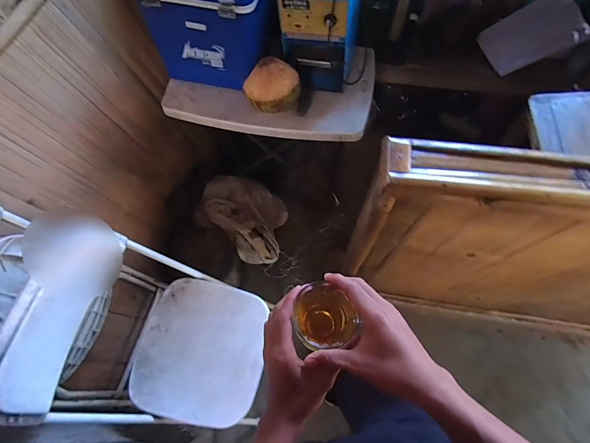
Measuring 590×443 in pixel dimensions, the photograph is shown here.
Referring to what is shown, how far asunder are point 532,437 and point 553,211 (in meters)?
1.135

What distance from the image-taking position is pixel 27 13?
860 mm

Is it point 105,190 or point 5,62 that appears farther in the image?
point 105,190

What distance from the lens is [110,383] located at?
43.94 inches

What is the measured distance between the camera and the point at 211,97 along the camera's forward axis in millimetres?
1165

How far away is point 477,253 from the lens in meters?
0.812

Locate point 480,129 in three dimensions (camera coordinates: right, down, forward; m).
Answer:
(1.027, -0.510, 1.746)

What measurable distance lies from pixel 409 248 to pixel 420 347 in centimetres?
48.3

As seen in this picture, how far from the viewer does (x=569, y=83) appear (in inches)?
50.32

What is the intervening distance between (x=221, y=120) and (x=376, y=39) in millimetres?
684

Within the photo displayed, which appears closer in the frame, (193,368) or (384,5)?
(193,368)

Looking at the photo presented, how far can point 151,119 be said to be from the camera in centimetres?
126.9

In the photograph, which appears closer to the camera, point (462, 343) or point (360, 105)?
point (360, 105)

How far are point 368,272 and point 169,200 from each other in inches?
35.65

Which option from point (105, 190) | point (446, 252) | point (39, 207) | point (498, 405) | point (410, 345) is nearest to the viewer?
point (410, 345)

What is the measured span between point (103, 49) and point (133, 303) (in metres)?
0.919

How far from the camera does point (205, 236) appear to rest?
1377 millimetres

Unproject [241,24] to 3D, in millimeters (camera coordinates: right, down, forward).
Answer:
(-159, -591, 945)

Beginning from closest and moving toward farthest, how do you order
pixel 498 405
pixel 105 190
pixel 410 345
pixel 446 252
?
pixel 410 345 < pixel 446 252 < pixel 105 190 < pixel 498 405

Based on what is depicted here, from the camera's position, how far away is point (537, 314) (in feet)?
4.189

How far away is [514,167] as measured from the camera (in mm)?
571

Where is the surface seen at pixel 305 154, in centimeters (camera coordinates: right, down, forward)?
(5.0, -33.3, 155.4)

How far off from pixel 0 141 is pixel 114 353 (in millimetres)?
767
